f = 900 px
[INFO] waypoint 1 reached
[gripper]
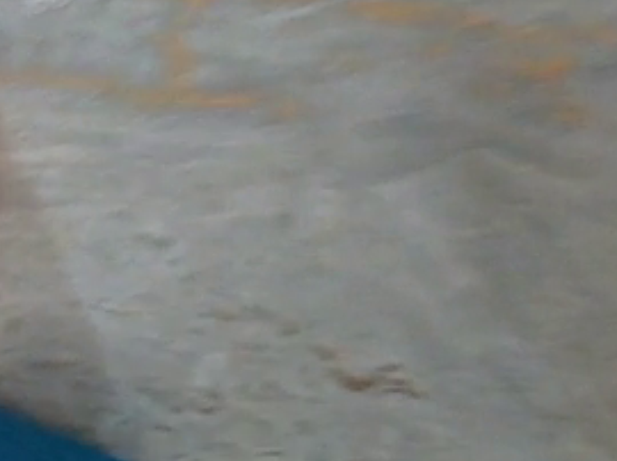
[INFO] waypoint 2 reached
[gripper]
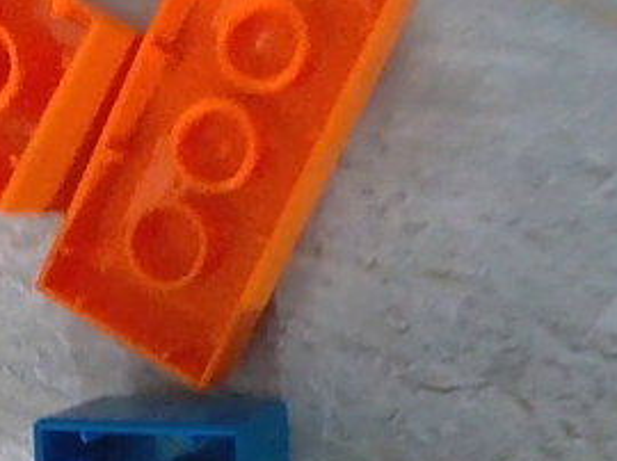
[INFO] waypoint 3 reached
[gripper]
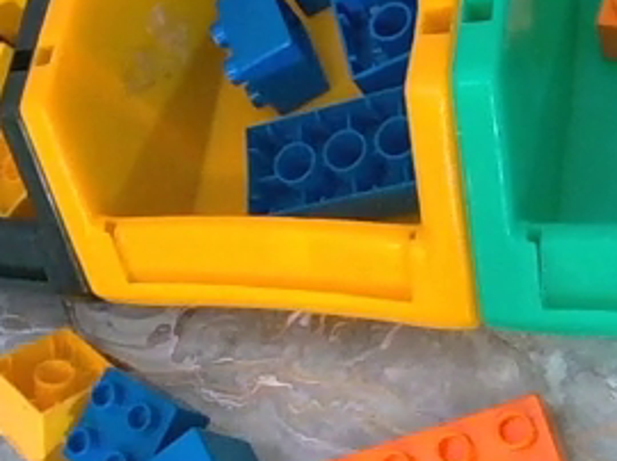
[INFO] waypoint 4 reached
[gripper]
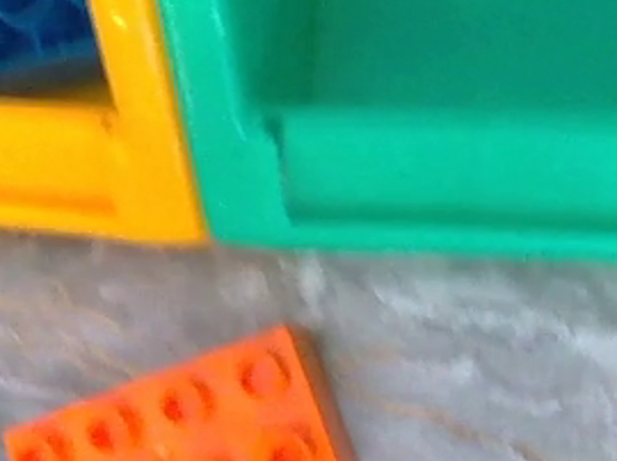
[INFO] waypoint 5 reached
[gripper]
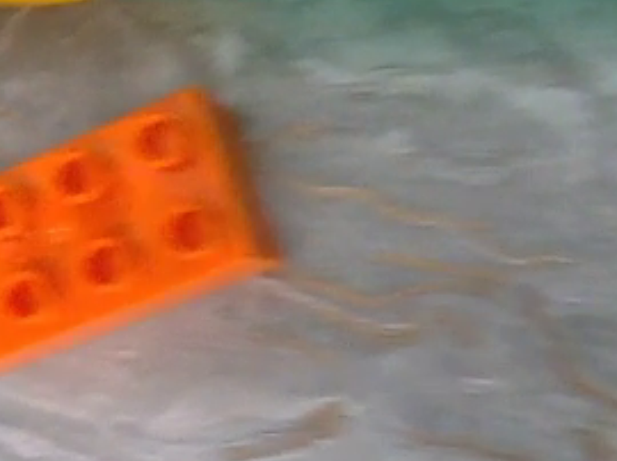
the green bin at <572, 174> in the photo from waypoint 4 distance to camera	14cm
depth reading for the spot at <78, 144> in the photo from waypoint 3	25cm
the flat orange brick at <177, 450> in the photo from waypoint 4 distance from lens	17cm
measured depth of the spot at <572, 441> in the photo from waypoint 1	12cm
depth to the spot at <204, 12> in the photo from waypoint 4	13cm
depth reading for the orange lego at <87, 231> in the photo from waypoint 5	15cm
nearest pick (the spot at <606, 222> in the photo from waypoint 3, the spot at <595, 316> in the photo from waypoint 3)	the spot at <595, 316> in the photo from waypoint 3
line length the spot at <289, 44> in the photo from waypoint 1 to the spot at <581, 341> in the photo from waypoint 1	6cm
